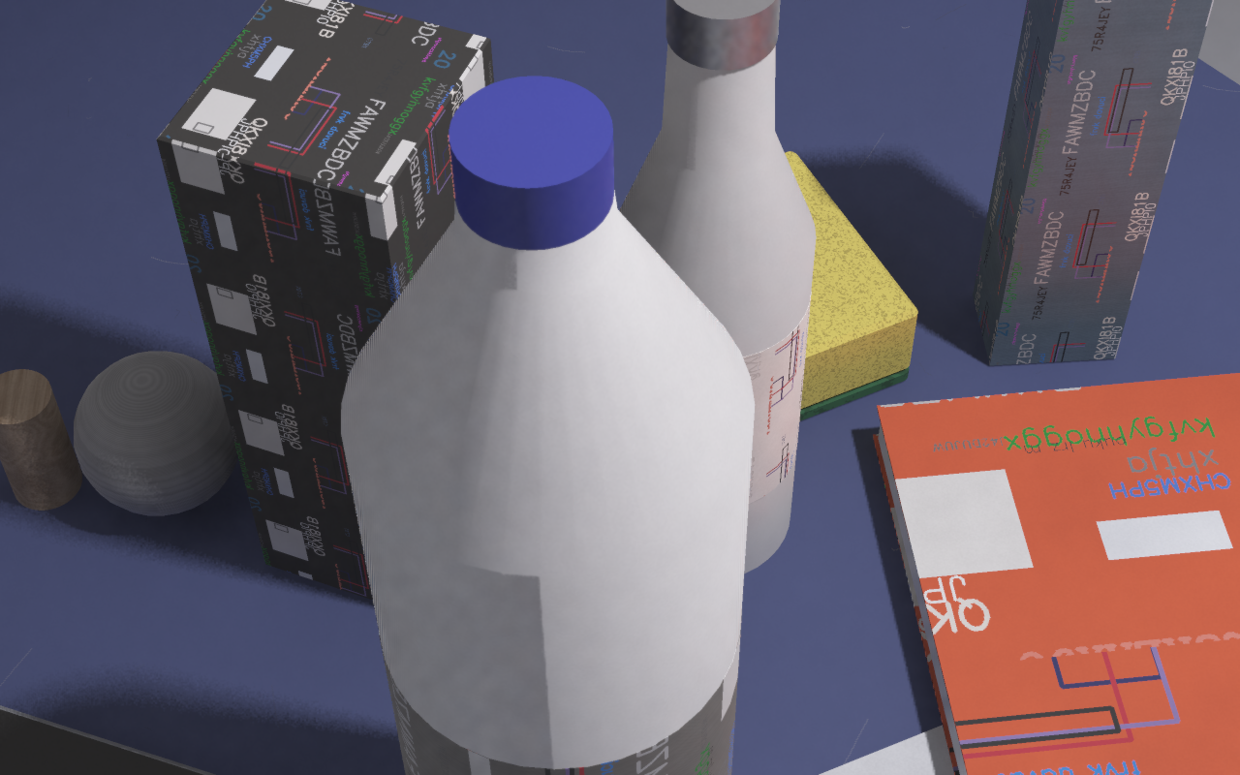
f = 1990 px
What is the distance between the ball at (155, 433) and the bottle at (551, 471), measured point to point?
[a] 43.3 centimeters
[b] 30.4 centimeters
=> b
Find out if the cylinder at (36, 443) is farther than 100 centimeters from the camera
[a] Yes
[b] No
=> b
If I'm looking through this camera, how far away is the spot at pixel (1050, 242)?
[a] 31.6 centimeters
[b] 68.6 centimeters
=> b
